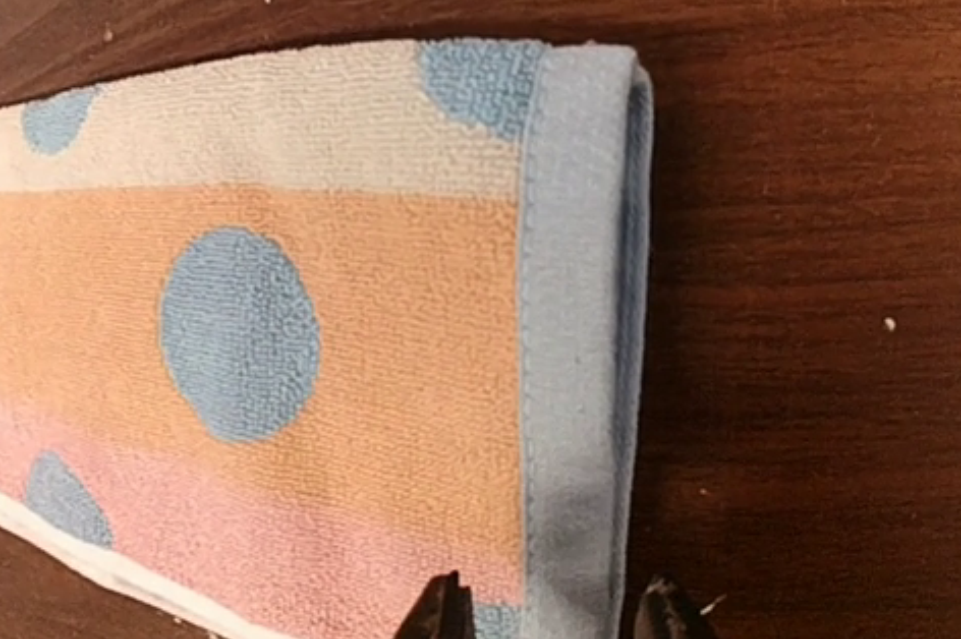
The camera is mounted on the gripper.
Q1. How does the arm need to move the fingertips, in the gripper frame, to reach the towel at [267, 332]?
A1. 5.4 centimetres to the left, 2.0 centimetres up, 4.4 centimetres forward

